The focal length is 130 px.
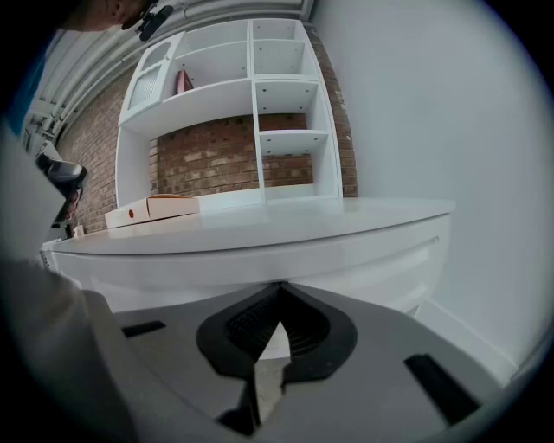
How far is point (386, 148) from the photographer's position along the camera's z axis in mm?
480

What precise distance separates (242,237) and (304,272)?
0.06 meters

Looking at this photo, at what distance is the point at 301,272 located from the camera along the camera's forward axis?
107 mm

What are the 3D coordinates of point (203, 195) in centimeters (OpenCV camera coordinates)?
(-44.7, -15.7, 70.6)

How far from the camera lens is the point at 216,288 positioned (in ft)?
0.34

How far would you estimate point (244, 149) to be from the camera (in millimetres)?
684

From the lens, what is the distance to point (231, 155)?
0.68 meters

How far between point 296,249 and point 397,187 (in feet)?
2.19

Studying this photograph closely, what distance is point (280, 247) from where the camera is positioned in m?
0.10

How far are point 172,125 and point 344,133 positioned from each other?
41.08 inches

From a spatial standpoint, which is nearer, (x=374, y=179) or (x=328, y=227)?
(x=328, y=227)

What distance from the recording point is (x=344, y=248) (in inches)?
4.23

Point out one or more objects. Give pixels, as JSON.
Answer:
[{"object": "flat beige box", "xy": [151, 208]}, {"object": "white wall", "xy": [433, 105]}]

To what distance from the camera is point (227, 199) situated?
650mm

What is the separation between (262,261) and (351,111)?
104.6 cm

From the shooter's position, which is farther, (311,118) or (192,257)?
(311,118)

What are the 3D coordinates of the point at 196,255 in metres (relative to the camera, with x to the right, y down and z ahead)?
(-0.071, 0.029, 0.100)

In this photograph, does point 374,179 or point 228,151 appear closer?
point 374,179
